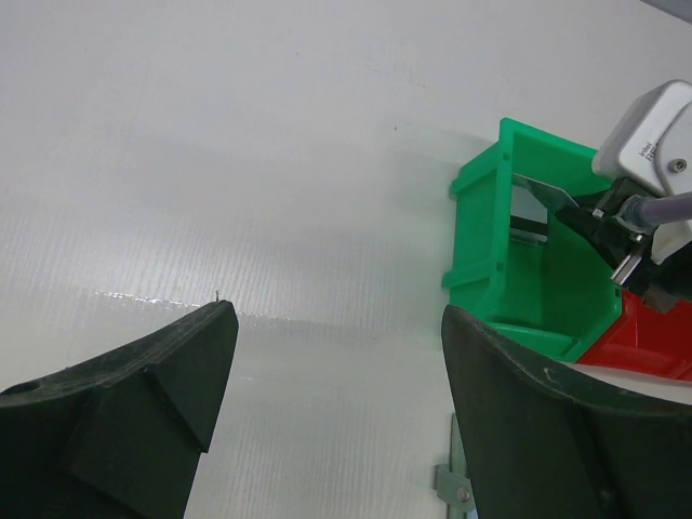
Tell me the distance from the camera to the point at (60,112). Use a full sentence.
The point at (60,112) lies at roughly 31.4 centimetres from the camera.
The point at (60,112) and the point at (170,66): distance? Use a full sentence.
The vector from the point at (60,112) to the point at (170,66) has a length of 9.1 centimetres.
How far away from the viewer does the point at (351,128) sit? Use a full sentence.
The range from the camera to the point at (351,128) is 38.2 centimetres.
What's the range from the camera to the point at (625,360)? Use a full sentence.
The scene depth at the point at (625,360) is 37.0 centimetres.
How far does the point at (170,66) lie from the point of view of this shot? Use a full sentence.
Looking through the camera, the point at (170,66) is about 34.6 centimetres away.
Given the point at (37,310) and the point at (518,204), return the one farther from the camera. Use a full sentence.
Between the point at (37,310) and the point at (518,204), the object deeper in the scene is the point at (518,204).
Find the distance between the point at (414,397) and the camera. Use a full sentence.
The camera is separated from the point at (414,397) by 34.5 centimetres.
